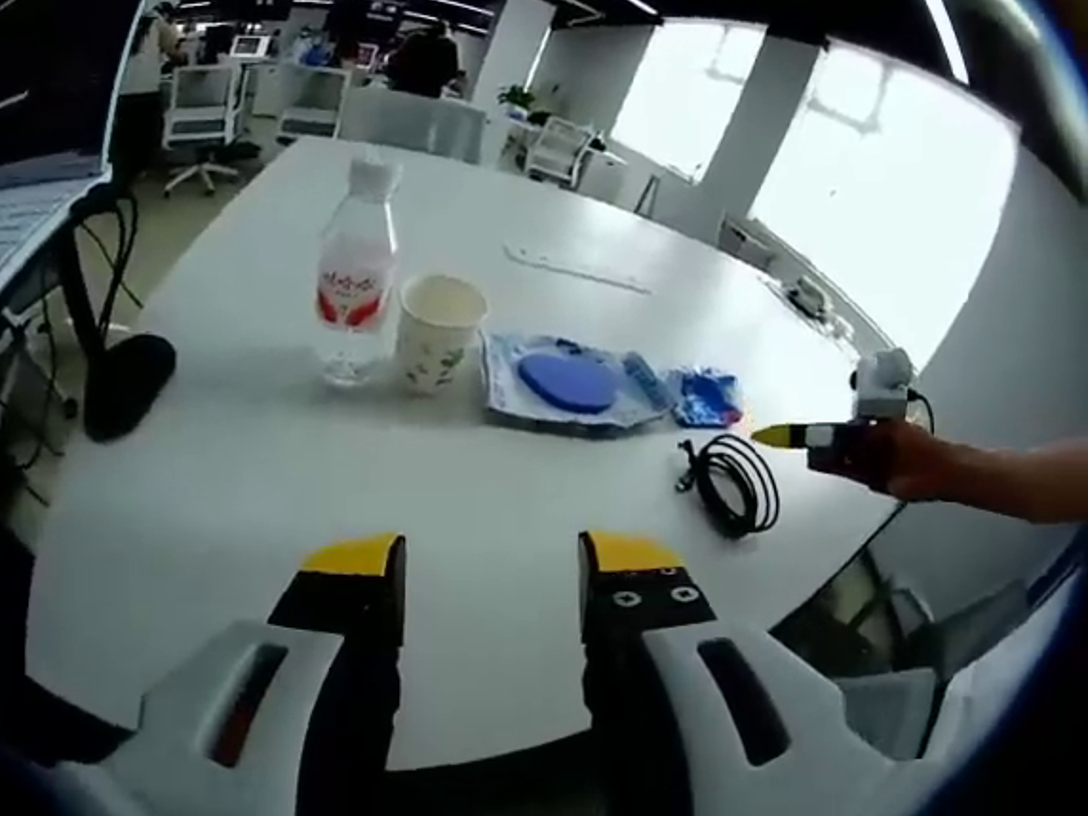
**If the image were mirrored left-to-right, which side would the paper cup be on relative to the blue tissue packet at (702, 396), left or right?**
right

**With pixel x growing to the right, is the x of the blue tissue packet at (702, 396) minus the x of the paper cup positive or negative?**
positive

